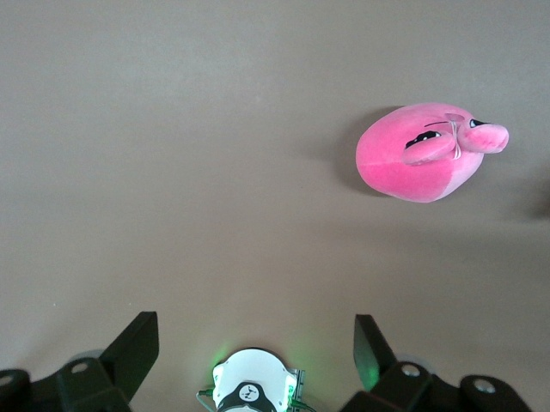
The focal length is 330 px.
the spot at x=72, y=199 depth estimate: 64.5 cm
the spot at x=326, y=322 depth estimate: 66.2 cm
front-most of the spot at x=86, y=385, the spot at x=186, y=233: the spot at x=86, y=385
